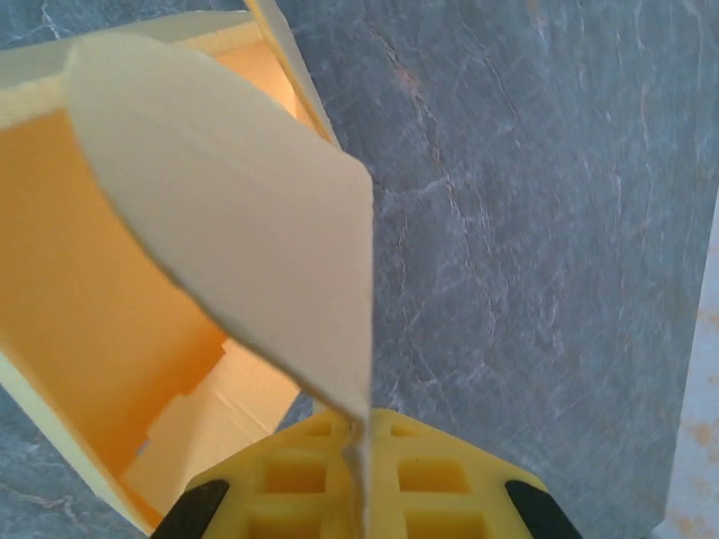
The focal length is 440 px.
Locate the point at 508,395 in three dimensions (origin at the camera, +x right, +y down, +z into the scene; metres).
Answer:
(0.116, 0.105, 0.352)

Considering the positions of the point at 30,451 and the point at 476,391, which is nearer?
the point at 30,451

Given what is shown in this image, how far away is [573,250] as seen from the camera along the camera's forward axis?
342 mm

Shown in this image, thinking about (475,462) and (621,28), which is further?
(621,28)

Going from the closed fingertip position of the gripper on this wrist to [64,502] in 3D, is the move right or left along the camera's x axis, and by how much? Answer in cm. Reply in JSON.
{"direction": "left", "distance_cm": 14.7}

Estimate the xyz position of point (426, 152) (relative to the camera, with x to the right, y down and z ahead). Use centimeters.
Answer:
(3.7, -6.7, 25.8)

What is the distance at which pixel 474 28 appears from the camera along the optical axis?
251 mm

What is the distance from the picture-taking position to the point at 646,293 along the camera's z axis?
1.335 feet

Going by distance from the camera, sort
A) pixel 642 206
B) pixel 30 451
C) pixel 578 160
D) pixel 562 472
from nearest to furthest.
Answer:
pixel 30 451 < pixel 578 160 < pixel 642 206 < pixel 562 472

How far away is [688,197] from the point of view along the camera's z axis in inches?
15.62

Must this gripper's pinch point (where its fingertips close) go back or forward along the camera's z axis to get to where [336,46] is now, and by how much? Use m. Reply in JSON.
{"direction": "forward", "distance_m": 0.125}

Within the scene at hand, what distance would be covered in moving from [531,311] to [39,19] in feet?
1.089

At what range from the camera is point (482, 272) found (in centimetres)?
30.3

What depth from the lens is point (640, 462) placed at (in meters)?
0.493

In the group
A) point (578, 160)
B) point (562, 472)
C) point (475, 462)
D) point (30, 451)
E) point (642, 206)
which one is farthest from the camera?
point (562, 472)

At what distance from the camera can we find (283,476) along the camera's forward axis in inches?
2.76

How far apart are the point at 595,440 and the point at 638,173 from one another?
0.861 feet

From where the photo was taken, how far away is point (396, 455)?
2.75 inches

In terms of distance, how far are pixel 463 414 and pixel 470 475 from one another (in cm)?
28.5

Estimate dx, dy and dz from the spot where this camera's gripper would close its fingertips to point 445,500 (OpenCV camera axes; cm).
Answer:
(1.0, -0.4, -3.5)

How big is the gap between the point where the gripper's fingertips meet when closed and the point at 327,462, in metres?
0.026

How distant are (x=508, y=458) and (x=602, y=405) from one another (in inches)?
4.80

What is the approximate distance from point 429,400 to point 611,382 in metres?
0.220

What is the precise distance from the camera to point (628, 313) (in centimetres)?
40.1

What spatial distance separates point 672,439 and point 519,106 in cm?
47.0

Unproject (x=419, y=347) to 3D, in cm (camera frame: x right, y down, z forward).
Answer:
(3.7, 5.5, 29.5)

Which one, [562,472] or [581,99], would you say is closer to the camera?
[581,99]
